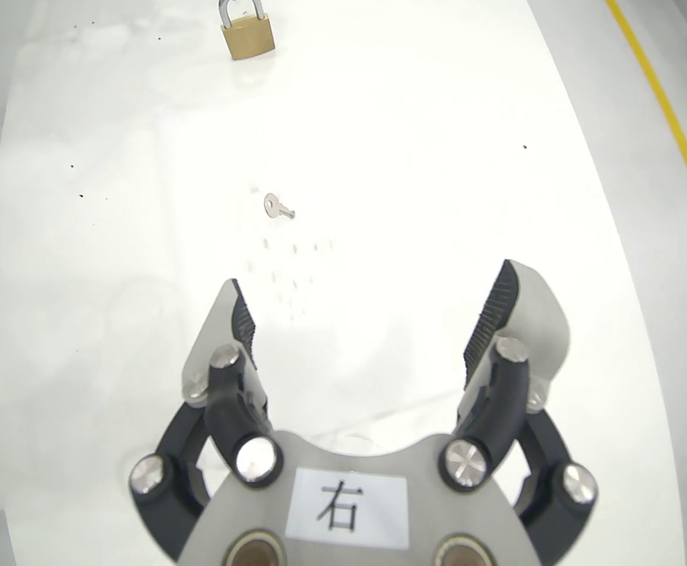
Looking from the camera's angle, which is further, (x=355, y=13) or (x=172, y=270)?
(x=355, y=13)

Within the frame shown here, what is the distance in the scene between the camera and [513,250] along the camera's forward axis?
9.64 inches

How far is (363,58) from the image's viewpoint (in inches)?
10.49

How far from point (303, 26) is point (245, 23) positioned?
0.068 m

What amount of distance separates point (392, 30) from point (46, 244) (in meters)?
0.393

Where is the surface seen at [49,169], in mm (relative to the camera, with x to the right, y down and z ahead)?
(-277, -106, 242)

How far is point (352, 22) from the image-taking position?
27.3cm

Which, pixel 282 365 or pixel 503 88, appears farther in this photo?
pixel 503 88

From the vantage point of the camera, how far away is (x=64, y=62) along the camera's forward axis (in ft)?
0.852

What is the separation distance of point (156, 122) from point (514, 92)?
1.171 feet

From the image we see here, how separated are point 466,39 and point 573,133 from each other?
15.2 cm

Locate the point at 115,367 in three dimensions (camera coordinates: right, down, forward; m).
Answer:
(-0.180, 0.066, 0.219)

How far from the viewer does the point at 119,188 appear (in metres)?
0.240

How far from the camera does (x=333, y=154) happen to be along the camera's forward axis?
0.820 feet

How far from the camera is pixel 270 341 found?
22.5 centimetres

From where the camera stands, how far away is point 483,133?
26.0cm

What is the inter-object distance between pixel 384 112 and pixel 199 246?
20.9 cm

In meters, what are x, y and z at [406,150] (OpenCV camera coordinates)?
(0.060, -0.124, 0.254)

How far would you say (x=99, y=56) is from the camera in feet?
0.855

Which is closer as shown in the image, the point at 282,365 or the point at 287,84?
the point at 282,365

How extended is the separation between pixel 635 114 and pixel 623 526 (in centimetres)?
168.4
